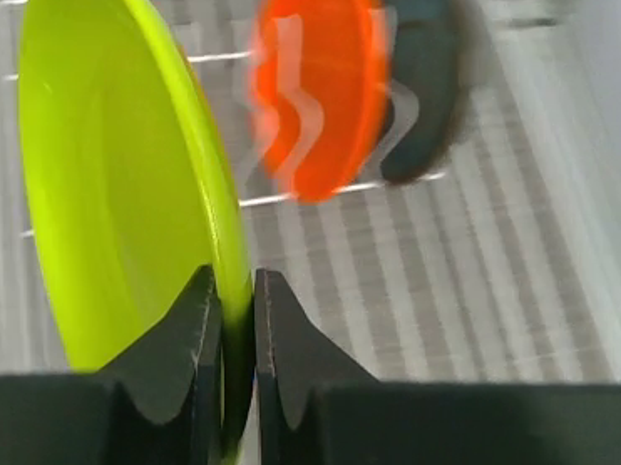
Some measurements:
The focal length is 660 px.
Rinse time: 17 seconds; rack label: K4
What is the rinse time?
The rinse time is 17 seconds.
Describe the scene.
A dark gripper holds a yellow-green plate by its rim. Behind it, an orange plate and a dark teal plate stand upright in what looks like a white dish rack. The background is blurry, with pale stripes on a grey-brown surface.
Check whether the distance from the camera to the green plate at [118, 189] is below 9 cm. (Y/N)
N
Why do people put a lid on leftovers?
A lid helps keep leftovers fresh and stops them from drying out.
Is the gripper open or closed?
The gripper is closed on the rim of a yellow-green plate.
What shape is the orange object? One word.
Round
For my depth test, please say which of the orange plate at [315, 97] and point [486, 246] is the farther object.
point [486, 246]
